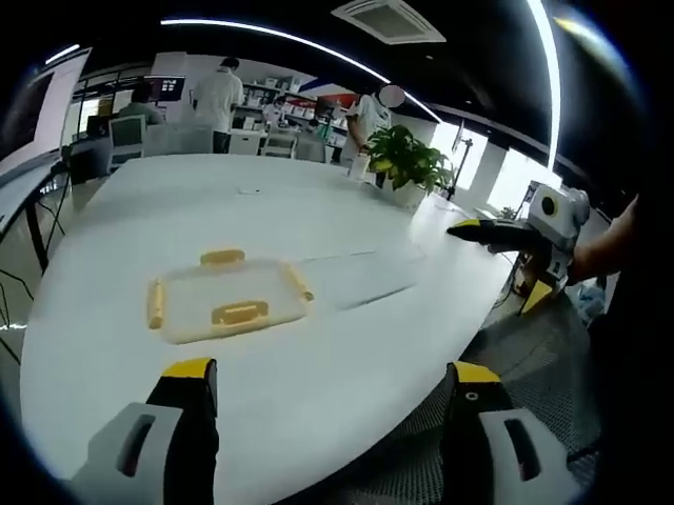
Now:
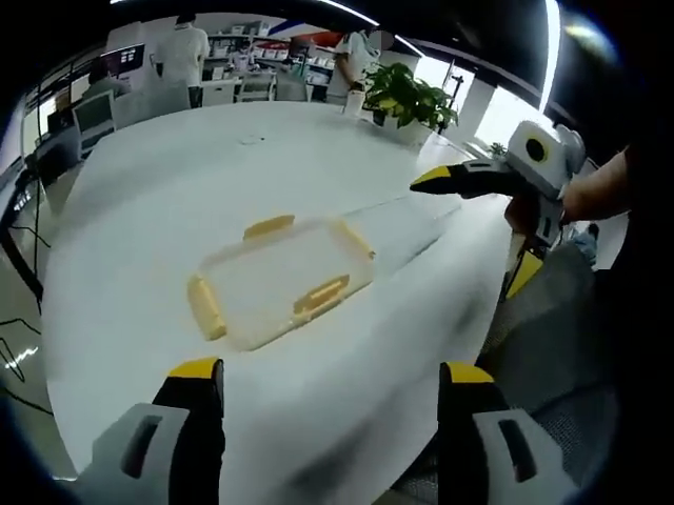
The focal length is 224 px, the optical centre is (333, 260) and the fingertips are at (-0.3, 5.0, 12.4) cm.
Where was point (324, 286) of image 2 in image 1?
[238, 305]
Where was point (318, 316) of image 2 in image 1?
[240, 333]
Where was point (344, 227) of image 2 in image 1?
[289, 269]
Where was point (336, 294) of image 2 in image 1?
[255, 317]
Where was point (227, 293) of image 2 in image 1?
[175, 300]
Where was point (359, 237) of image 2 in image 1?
[298, 278]
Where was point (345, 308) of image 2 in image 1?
[266, 333]
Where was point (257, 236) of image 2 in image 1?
[212, 264]
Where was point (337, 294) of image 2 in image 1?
[256, 318]
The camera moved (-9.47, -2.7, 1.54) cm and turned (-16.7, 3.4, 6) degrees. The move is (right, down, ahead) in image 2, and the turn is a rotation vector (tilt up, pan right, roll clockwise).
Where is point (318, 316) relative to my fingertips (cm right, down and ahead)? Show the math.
Match in image 1: (240, 333)
Lens distortion: too large to triangulate
Estimated depth ≈ 20.6 cm
Right of the camera = (x − centre x) × depth ÷ focal length = (318 − 333) × 20.6 ÷ 224 = -1.4 cm
Down from the camera = (y − centre y) × depth ÷ focal length = (316 − 260) × 20.6 ÷ 224 = 5.2 cm
Offset = (right, down, depth) − fingertips = (-1.4, 5.2, 20.6) − (-0.3, 5.0, 12.4) = (-1.1, 0.2, 8.2) cm
Would closing now pinch that exact spot? no
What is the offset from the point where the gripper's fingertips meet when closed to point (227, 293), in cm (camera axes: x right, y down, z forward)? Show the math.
Match in image 1: (175, 300)
Lens distortion: too large to triangulate
Estimated depth ≈ 19.6 cm
Right of the camera ≈ -10.2 cm
Down from the camera ≈ 3.2 cm
Offset = (right, down, depth) − fingertips = (-10.2, 3.2, 19.6) − (-0.3, 5.0, 12.4) = (-9.9, -1.8, 7.2) cm
Would closing now pinch that exact spot? no
